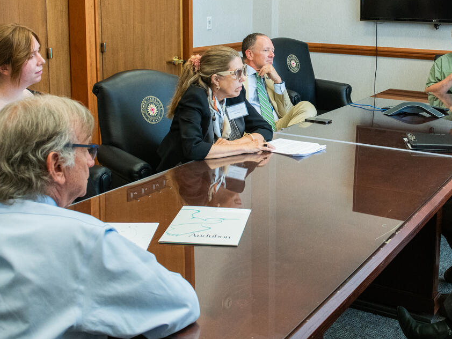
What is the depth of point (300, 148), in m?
2.566
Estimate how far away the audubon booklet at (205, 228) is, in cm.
164.6
